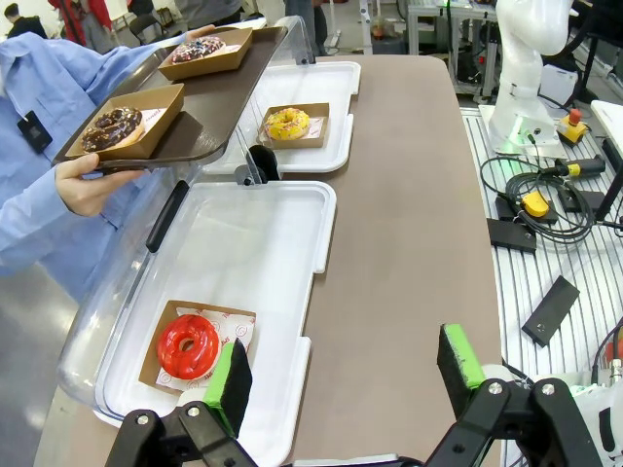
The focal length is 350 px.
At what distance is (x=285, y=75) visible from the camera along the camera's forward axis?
0.90 m

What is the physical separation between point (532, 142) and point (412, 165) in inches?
18.67

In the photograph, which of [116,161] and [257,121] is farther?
[257,121]

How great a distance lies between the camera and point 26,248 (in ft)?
1.22

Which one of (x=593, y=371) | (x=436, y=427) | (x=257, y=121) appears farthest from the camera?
(x=257, y=121)

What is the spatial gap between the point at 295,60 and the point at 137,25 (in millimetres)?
4060

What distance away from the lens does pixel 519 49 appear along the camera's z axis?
660mm

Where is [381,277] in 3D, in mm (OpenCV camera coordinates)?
(114, 54, 511)

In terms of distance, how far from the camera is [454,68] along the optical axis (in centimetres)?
236.2

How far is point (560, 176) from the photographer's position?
2.494ft

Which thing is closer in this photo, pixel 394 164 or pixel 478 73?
pixel 394 164

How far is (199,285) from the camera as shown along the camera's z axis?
503 mm

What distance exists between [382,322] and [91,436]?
435mm

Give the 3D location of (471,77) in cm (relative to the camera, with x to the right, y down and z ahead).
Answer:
(136.1, -133.1, 243.8)

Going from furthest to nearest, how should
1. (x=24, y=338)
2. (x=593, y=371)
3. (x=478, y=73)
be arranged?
(x=478, y=73) > (x=24, y=338) > (x=593, y=371)

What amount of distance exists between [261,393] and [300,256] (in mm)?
210

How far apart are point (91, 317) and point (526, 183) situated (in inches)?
37.93

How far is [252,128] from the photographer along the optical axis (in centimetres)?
74.2

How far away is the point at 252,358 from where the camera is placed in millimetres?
431

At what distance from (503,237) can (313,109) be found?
0.52 meters

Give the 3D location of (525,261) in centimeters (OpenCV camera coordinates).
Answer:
(49.7, 4.5, 68.7)

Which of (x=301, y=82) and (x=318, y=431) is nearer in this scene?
(x=318, y=431)

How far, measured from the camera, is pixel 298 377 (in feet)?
1.31
